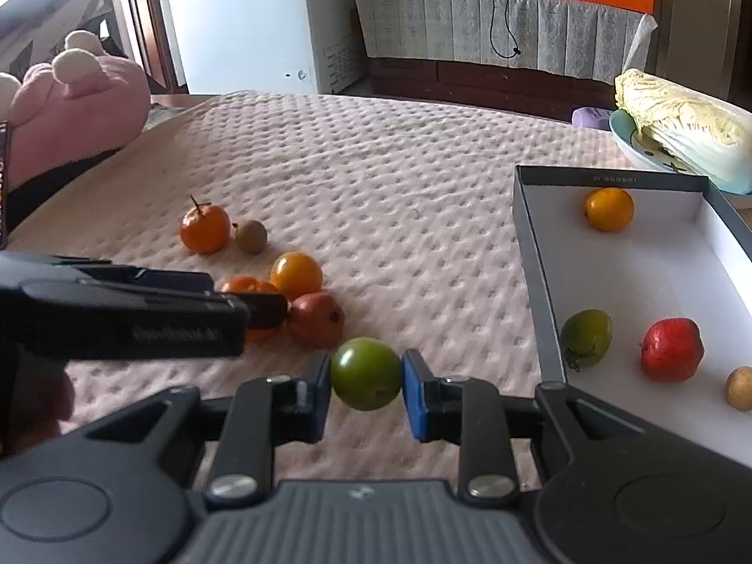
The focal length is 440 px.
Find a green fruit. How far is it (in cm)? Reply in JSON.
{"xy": [365, 372], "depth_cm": 12.9}
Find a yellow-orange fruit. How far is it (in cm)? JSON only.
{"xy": [610, 210], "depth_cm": 27.9}
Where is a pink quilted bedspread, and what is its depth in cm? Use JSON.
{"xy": [387, 167], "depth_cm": 40.2}
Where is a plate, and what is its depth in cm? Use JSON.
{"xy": [629, 143], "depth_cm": 34.8}
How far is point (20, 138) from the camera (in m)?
0.39
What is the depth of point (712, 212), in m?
0.27
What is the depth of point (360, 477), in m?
0.18
